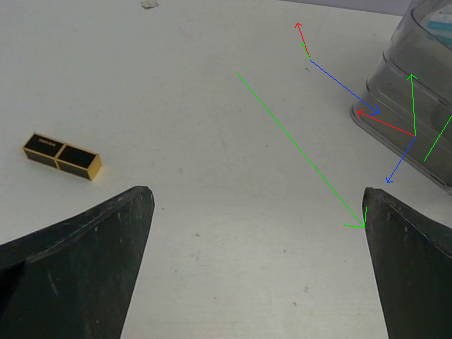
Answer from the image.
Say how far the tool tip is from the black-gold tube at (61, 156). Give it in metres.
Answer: 0.331 m
